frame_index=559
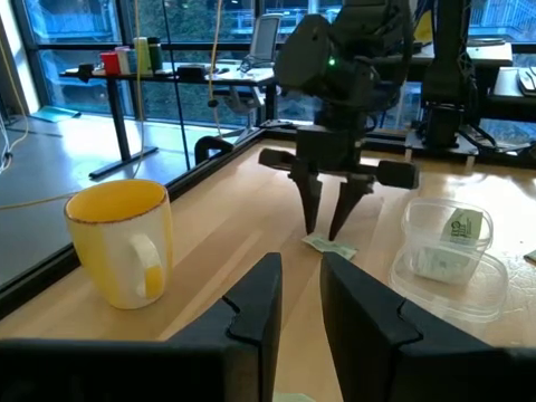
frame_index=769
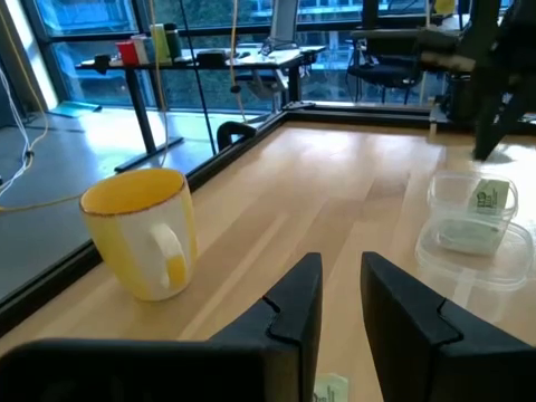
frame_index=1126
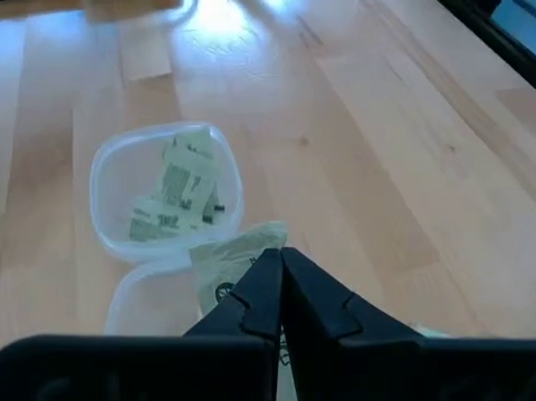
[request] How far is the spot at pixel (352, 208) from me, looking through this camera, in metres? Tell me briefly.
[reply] I'd estimate 0.26m.
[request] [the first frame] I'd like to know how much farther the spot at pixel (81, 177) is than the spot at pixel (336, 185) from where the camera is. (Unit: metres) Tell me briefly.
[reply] The gap is 2.13m.
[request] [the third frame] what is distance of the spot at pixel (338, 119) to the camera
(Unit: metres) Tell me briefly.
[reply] Maybe 0.31m.
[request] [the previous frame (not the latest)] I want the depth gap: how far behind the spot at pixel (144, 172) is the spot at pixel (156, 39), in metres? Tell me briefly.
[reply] 1.80m, approximately.
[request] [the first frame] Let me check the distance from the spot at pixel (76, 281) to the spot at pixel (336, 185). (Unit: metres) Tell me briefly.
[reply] Somewhere around 0.39m.
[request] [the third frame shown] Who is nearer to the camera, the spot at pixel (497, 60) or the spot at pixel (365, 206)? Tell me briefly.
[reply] The spot at pixel (365, 206) is in front.
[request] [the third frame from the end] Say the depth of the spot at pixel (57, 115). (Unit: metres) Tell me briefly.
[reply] Looks like 4.38m.
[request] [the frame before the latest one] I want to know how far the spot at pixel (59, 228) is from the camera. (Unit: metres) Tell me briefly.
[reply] Maybe 2.17m.
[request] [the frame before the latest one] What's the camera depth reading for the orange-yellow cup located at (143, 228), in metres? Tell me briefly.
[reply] 0.29m, roughly.
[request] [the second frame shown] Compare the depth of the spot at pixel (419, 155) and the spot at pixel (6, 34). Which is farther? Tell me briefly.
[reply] The spot at pixel (6, 34) lies farther out.
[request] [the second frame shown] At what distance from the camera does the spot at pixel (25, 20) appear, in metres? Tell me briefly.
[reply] 3.89m, roughly.
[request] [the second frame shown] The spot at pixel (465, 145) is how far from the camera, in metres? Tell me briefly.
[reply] Close to 0.59m.
